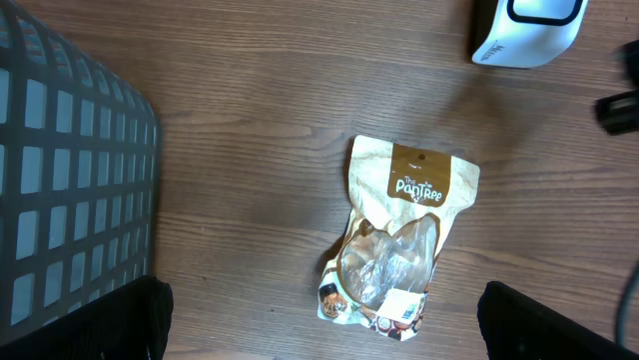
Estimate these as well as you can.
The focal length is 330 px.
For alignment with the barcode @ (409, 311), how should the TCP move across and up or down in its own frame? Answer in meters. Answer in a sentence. In the tool frame, pointing the fingers straight at the barcode @ (409, 311) calls for a shift of 0.102 m to the right and 0.227 m down.
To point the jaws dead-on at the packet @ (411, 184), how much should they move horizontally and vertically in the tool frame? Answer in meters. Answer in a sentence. The sideways and vertical offset from the gripper's axis to the packet @ (411, 184) is 0.098 m to the right and 0.087 m down.
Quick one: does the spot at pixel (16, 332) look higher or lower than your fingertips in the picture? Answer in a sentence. In the picture, the spot at pixel (16, 332) appears lower than the fingertips.
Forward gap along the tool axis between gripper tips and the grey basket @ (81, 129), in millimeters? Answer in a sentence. Counting only the direction the gripper points, the grey basket @ (81, 129) is ahead of the jaw tips by 145 mm.
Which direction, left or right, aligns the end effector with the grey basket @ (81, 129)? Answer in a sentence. In this image, the grey basket @ (81, 129) sits on the gripper's left.
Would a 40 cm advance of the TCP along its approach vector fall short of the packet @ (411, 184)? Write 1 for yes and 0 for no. 0
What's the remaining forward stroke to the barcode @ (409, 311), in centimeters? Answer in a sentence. In the pointing direction, the distance still to close between the jaws and the barcode @ (409, 311) is 19.8 cm.
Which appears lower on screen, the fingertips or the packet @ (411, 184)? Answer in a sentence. In the picture, the fingertips appear lower than the packet @ (411, 184).
